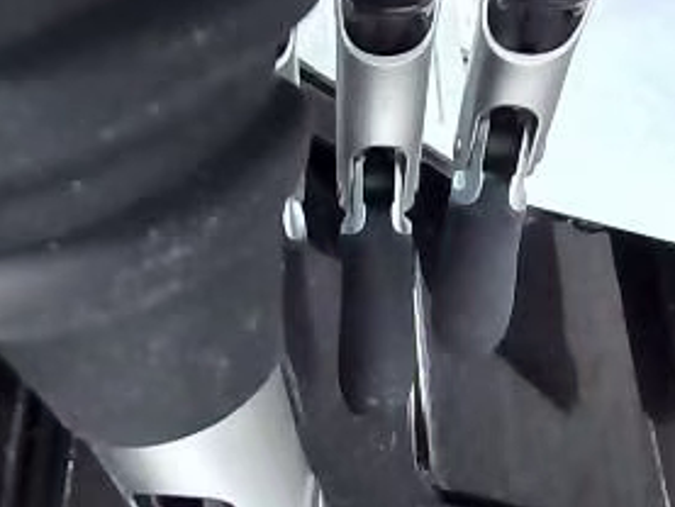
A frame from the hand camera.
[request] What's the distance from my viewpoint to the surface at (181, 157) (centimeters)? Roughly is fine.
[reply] 7
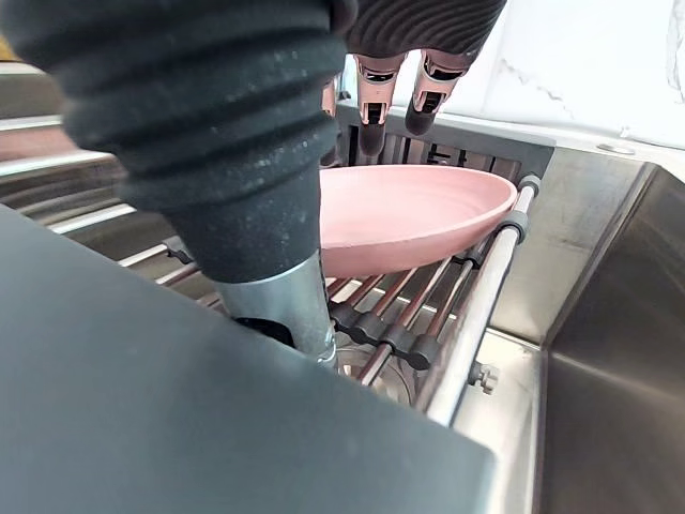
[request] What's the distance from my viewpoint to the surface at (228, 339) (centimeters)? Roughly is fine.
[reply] 7
